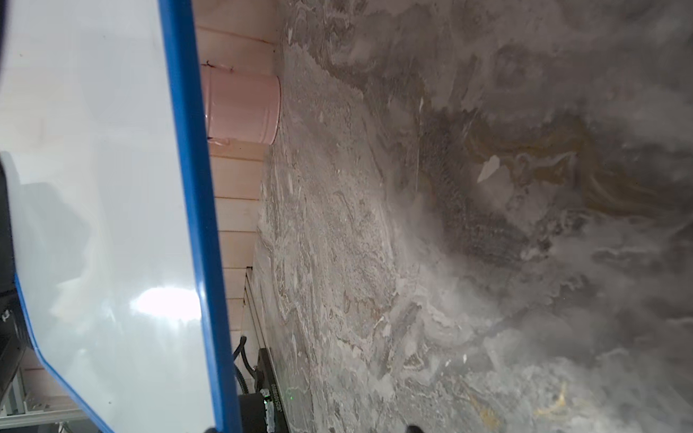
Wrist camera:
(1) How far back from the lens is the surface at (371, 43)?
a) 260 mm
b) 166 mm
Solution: a)
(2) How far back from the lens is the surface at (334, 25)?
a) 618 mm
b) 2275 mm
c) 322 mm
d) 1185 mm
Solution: c)
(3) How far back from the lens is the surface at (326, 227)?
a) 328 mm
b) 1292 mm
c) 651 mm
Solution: a)
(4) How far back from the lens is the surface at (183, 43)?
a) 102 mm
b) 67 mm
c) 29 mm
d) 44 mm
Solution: b)
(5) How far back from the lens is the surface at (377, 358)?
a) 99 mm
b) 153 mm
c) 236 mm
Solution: c)
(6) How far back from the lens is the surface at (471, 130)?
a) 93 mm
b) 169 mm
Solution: b)
